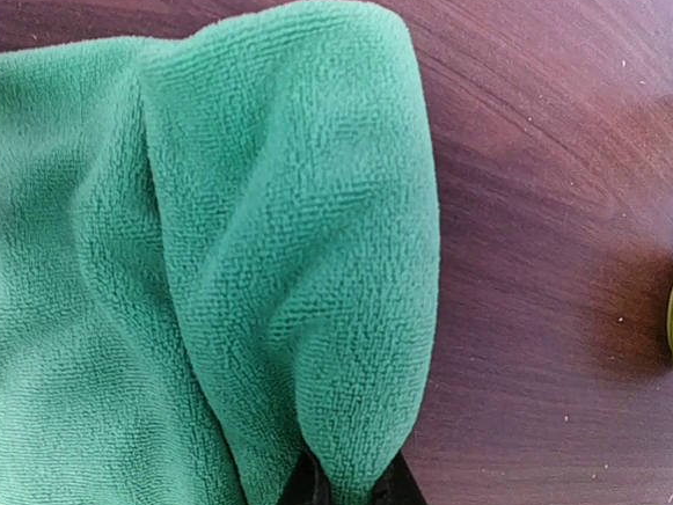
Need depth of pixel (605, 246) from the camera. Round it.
approximately 16 centimeters

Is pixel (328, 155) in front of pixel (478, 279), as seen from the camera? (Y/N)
Y

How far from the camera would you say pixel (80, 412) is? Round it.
approximately 8 centimeters

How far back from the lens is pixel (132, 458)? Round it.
approximately 9 centimeters

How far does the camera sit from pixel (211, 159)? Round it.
approximately 8 centimeters

